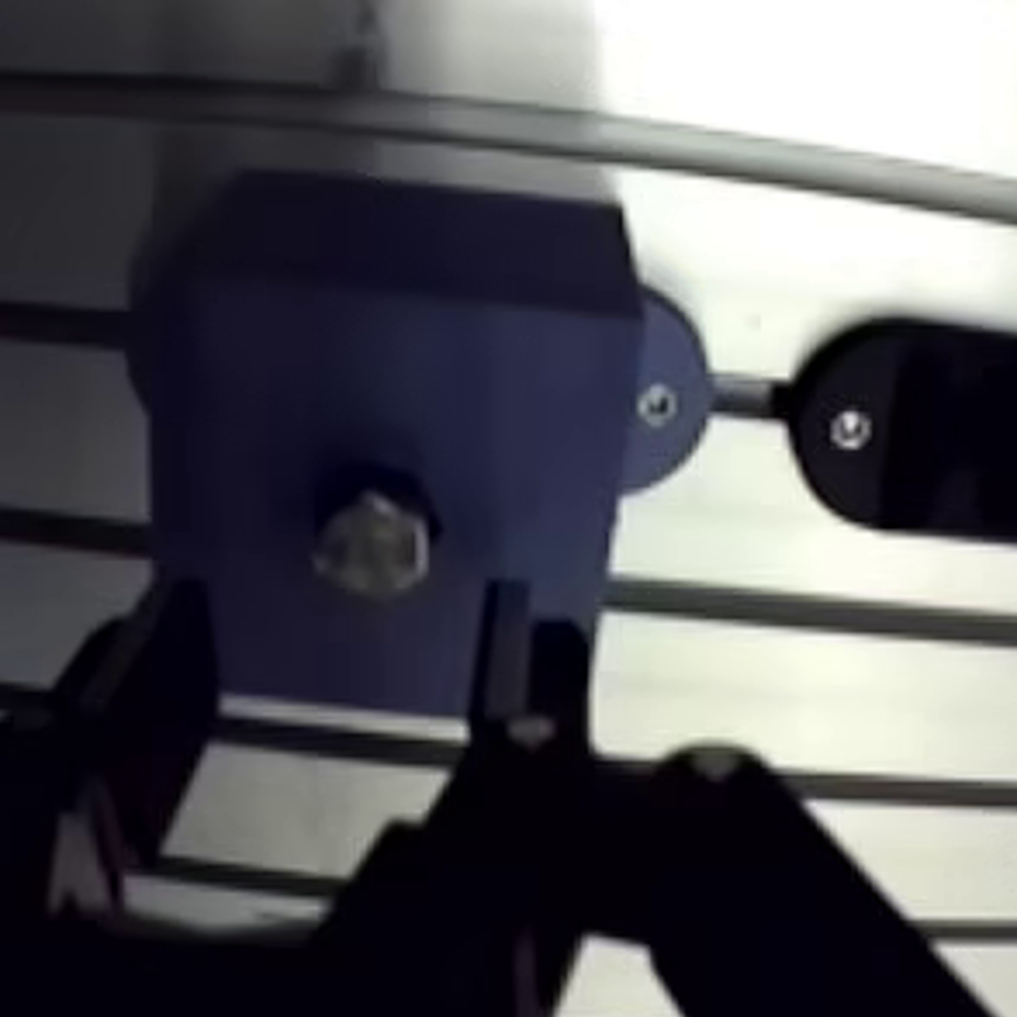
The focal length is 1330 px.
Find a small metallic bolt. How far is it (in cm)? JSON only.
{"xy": [371, 555], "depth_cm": 20.0}
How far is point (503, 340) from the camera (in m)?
0.194
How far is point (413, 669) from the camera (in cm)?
21.8
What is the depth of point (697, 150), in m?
0.256
